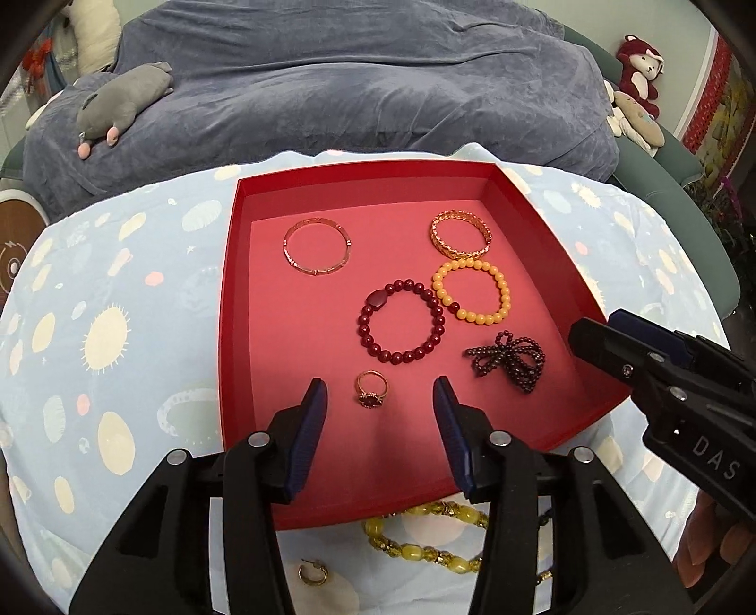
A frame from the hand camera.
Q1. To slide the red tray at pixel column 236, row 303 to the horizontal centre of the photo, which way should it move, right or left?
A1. right

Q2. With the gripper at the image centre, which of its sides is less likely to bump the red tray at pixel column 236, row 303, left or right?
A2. right

